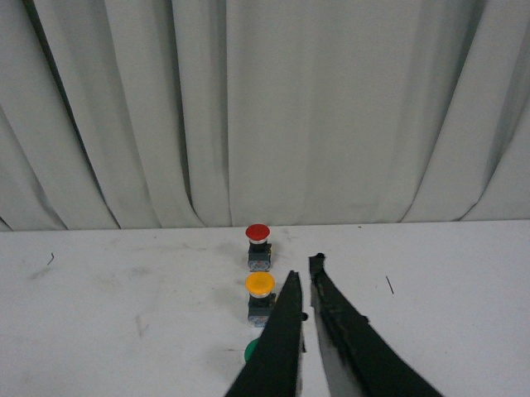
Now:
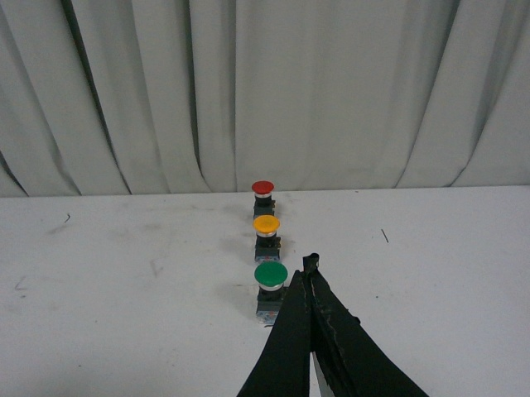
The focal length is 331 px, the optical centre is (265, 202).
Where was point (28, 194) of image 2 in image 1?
[12, 229]
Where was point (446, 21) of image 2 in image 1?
[459, 53]
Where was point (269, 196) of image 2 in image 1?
[264, 241]
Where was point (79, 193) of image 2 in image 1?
[66, 228]
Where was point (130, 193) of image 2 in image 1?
[119, 227]
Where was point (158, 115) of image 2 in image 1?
[145, 152]
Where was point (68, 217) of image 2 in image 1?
[51, 257]
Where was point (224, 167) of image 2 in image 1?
[217, 203]
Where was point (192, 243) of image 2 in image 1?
[182, 293]
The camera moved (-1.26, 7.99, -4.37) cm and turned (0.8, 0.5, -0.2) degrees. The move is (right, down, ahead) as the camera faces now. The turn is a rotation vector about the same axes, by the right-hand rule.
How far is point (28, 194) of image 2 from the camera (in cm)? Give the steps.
Same point in image 1: (12, 229)
Lens distortion: small
Without the rotation = (12, 229) rotated by (-0.8, -0.5, 0.2) degrees = (7, 233)
Parallax in y = 233 − 194 = 39 px
Pixels from centre = 233 − 202 = 31 px
Depth = (focal length × move down − pixels from centre × move ahead) ÷ parallax = (331 × 7.99 − 31 × (-4.37)) ÷ 39 = (2644.69 − (-135.47)) ÷ 39 = 2780.16 ÷ 39 = 71.3 cm
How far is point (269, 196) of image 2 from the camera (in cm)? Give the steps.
Same point in image 1: (264, 241)
Lens distortion: small
Without the rotation = (264, 241) rotated by (-0.8, -0.5, 0.2) degrees = (261, 246)
Parallax in y = 246 − 196 = 50 px
Pixels from centre = 246 − 202 = 44 px
Depth = (focal length × move down − pixels from centre × move ahead) ÷ parallax = (331 × 7.99 − 44 × (-4.37)) ÷ 50 = (2644.69 − (-192.28)) ÷ 50 = 2836.97 ÷ 50 = 56.7 cm
